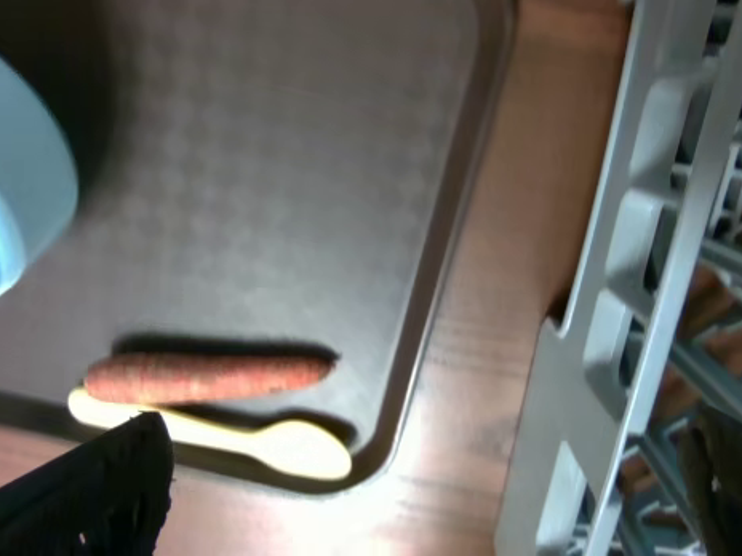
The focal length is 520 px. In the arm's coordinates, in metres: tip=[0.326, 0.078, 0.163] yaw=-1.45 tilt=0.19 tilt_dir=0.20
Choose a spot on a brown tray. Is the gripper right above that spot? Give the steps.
Brown tray: at (269, 106)
Where the gripper would land: (423, 255)
Offset right in the picture ≈ -0.074 m
Offset up in the picture ≈ 0.071 m
Picture right, in the arm's axes = (cos(yaw), sin(yaw)) = (cos(-1.45), sin(-1.45)) = (0.121, -0.993)
Picture up, in the arm's axes = (-sin(yaw), cos(yaw)) = (0.993, 0.121)
Move = offset right * picture right + offset up * picture up = -0.074 * (0.121, -0.993) + 0.071 * (0.993, 0.121) = (0.062, 0.082) m
Goal = tip + move = (0.326, 0.078) + (0.062, 0.082) = (0.388, 0.160) m
Distance to move = sqrt(0.062^2 + 0.082^2) = 0.103 m
Lined up (within 0.02 m)? 0.103 >= 0.02, so no
